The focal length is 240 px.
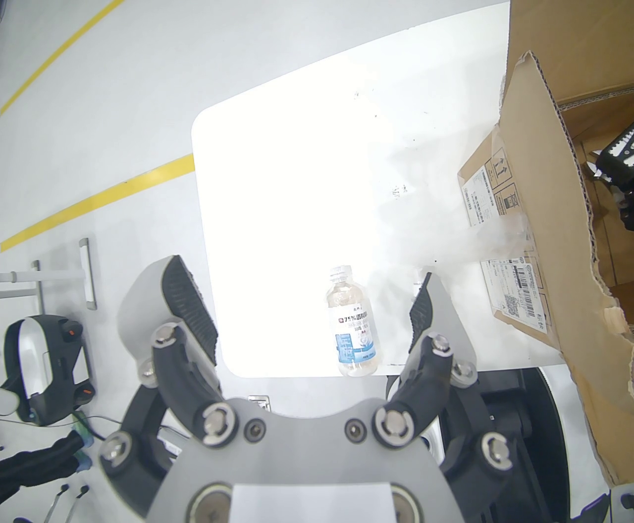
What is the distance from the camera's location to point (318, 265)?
447 millimetres

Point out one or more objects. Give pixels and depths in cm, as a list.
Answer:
- white table [297,174]: 45.6 cm
- blue-and-white label [349,328]: 36.9 cm

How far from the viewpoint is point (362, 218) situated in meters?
0.422

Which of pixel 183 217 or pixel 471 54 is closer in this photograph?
pixel 471 54

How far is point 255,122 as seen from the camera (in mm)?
480

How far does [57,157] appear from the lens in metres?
1.683

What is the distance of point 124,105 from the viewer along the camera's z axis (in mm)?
1467

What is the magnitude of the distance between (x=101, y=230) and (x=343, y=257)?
5.928 feet

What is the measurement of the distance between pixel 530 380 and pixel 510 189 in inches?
27.44

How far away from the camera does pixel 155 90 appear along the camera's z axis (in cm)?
139.0

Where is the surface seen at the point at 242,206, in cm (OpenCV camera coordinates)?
(-13.8, -11.9, 49.3)

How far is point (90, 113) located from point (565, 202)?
248.5cm

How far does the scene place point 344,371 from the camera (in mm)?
374

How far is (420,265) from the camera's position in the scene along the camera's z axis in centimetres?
39.5

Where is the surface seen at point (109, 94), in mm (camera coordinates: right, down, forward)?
(-1376, -1167, 1512)

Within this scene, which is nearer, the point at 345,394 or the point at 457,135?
the point at 457,135

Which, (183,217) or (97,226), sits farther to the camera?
(97,226)

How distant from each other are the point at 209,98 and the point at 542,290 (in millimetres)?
1620
